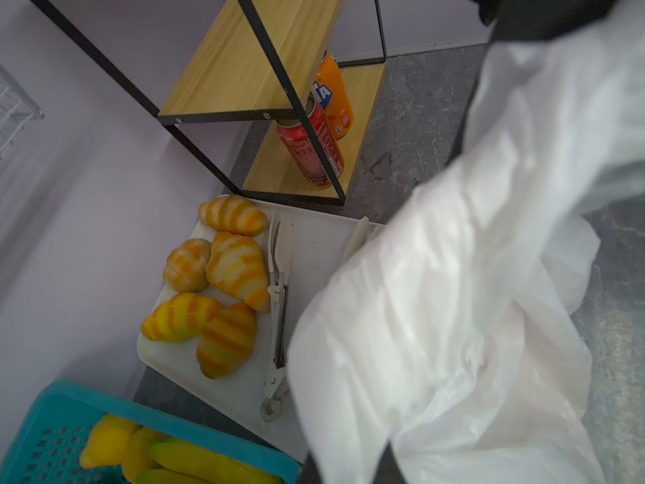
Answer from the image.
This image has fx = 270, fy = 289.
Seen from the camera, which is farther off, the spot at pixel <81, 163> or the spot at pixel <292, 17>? the spot at pixel <81, 163>
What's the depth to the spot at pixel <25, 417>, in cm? approximately 33.3 cm
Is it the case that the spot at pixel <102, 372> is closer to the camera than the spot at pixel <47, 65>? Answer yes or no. no
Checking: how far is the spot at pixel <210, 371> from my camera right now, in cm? approximately 35.3 cm
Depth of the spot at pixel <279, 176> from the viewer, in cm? approximately 46.8 cm
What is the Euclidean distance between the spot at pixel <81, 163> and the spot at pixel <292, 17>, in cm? approximately 32.3 cm
